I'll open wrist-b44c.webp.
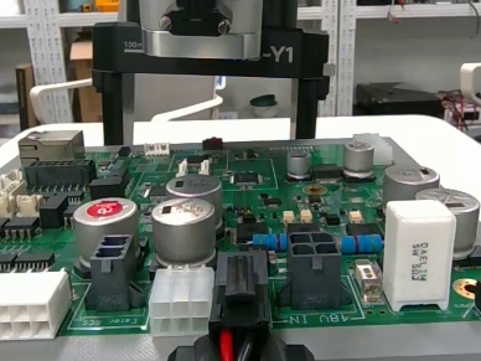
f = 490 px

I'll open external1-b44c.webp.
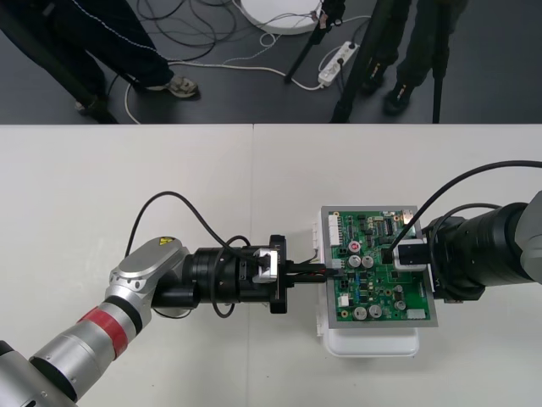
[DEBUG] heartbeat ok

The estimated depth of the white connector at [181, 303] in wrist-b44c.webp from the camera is 11.1cm.
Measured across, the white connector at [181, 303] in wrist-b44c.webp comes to 1.4cm.
